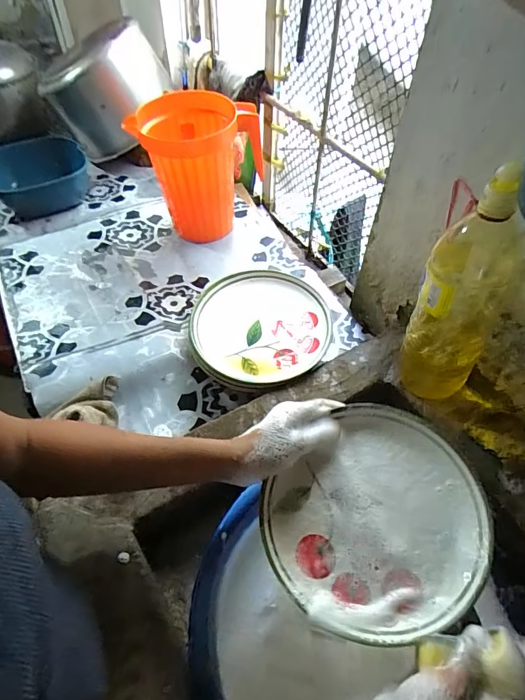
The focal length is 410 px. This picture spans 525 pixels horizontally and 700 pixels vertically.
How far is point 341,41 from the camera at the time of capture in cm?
59.9

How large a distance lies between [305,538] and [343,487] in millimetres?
65

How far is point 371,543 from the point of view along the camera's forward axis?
39.8cm

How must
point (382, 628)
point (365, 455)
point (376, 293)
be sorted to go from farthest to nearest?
point (376, 293) → point (365, 455) → point (382, 628)

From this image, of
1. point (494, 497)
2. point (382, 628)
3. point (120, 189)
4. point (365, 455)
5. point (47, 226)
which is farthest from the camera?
point (120, 189)

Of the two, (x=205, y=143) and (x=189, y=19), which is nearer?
(x=205, y=143)

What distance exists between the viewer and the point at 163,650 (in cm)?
39.1

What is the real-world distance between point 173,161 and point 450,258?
46.8 centimetres

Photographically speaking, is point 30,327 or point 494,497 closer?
point 494,497

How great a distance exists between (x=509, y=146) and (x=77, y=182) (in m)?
0.86

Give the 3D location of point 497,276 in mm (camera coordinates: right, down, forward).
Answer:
(271, -85, 470)

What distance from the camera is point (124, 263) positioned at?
77.8cm

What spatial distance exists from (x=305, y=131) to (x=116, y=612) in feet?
2.61

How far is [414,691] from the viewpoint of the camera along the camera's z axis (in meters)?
0.31

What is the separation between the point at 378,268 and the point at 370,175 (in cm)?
15.9

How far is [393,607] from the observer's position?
0.37 metres

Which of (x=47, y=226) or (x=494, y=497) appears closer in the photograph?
(x=494, y=497)

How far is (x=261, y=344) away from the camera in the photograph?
619mm

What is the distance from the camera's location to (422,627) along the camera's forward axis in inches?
13.83

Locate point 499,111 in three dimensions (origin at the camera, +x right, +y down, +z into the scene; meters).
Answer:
(0.234, -0.236, 0.401)

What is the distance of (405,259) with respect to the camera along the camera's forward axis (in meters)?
0.58

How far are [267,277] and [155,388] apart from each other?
263mm

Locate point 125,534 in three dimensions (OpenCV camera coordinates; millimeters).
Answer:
(-153, 207, 455)
